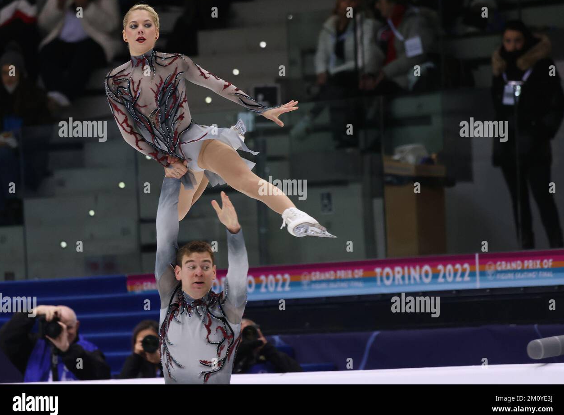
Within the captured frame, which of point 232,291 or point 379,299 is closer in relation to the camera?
point 232,291

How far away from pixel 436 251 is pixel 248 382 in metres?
5.49

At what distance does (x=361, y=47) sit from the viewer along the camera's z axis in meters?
13.5

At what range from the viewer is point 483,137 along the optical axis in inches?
462

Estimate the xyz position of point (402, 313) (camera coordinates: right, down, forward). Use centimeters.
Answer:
(82, 72, 1148)

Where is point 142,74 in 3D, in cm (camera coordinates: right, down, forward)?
(-57, -54, 681)

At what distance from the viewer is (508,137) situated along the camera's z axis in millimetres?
11648

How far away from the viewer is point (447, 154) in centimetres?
1181

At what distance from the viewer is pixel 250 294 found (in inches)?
491

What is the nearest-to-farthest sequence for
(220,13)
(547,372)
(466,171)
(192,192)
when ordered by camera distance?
(547,372) → (192,192) → (466,171) → (220,13)

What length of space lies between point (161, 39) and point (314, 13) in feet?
8.47

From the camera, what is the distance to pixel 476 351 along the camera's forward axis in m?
10.7

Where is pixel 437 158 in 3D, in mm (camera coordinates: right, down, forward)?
(1089, -343, 11836)

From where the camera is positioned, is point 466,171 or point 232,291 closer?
point 232,291

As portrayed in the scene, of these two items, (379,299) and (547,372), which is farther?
(379,299)

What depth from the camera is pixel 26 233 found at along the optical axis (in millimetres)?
13680

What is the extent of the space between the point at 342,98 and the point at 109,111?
12.9ft

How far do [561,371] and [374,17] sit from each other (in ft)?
26.0

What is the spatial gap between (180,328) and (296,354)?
4.91 m

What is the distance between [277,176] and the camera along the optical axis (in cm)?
1225

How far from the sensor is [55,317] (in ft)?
31.5

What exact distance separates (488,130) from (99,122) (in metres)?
3.26

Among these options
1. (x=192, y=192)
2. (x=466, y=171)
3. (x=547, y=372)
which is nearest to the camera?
(x=547, y=372)
